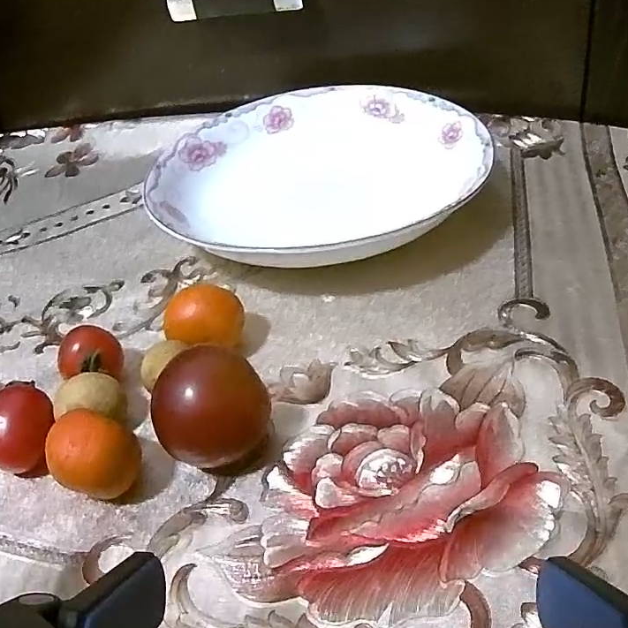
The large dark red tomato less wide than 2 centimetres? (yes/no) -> No
